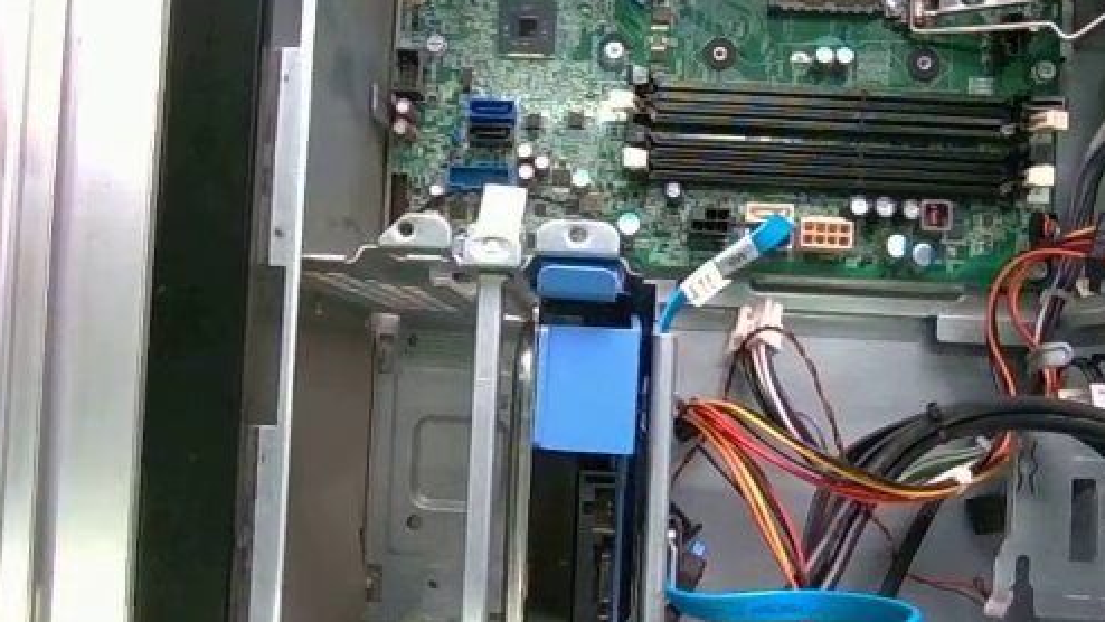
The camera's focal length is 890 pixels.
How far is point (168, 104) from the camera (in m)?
0.172
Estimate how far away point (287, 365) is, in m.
0.177
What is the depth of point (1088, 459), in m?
0.276
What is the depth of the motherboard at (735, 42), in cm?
32.7
